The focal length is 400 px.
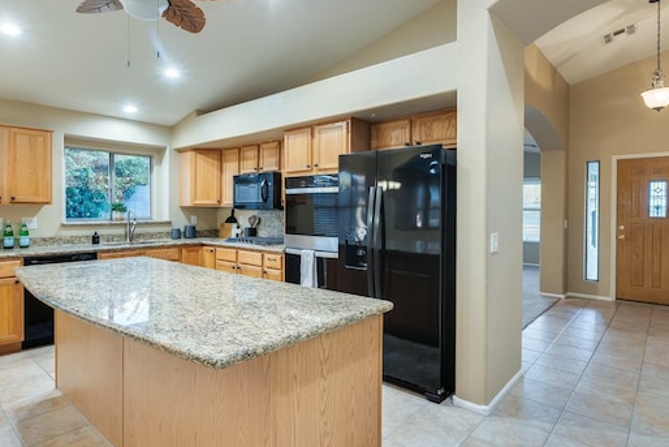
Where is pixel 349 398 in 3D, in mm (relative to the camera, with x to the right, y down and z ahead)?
(62, 729, 1686)

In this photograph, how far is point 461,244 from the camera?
269 cm

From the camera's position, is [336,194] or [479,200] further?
[336,194]

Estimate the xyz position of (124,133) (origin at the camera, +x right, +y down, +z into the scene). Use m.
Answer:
(-2.66, -1.14, 4.98)

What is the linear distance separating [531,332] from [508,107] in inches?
105

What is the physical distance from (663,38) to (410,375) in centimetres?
529

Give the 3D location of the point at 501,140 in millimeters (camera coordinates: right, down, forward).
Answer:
(1158, -580, 2747)

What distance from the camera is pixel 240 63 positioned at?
4083mm

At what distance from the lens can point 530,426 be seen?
2489 millimetres

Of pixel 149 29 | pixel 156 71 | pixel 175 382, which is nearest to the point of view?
pixel 175 382

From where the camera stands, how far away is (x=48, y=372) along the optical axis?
3273 millimetres

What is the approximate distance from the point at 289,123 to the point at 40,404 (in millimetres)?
2989

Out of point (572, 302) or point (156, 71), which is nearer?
point (156, 71)

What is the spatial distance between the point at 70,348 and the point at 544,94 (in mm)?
5467

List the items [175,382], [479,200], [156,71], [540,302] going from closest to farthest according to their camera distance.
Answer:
[175,382] → [479,200] → [156,71] → [540,302]

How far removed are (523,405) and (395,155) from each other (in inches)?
76.3

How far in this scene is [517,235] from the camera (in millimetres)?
3063

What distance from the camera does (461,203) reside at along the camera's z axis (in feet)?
8.83

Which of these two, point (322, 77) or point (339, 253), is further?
point (322, 77)

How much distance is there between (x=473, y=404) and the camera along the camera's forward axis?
105 inches

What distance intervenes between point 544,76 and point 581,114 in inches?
58.8

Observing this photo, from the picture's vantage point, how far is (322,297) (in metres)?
1.87

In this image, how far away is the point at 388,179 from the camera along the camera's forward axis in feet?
9.69
